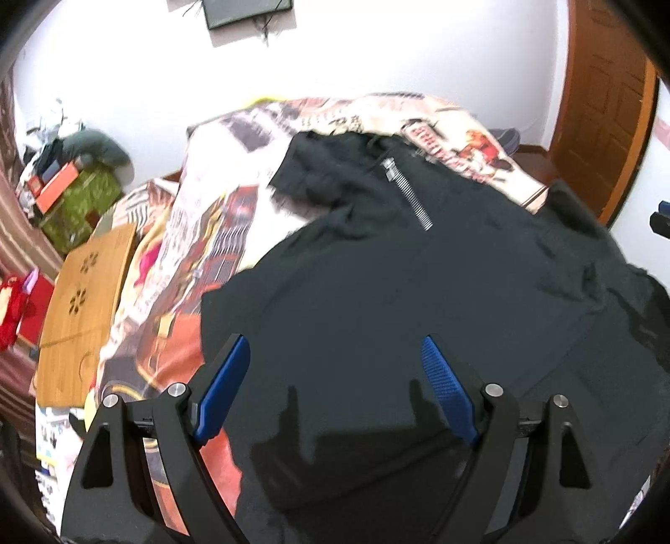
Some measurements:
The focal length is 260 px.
What depth would a depth sensor at the camera report for the spot at (390, 316)?
1. 350 mm 2. 217 mm
2. 217 mm
Which of the spot at (377, 451) and the spot at (493, 412) is the camera farther from?
1. the spot at (377, 451) 2. the spot at (493, 412)
1. the spot at (377, 451)
How far back from the lens is the spot at (352, 471)?
1. 136 mm 2. 648 mm 3. 296 mm
1. 136 mm
Depth reading at the spot at (442, 365)?
1. 87 mm 2. 176 mm 3. 22 mm 4. 43 mm
1. 87 mm
Please tell me the depth of the spot at (225, 219) as seen from the camera.
1. 384 mm 2. 805 mm 3. 88 mm 4. 184 mm
1. 384 mm
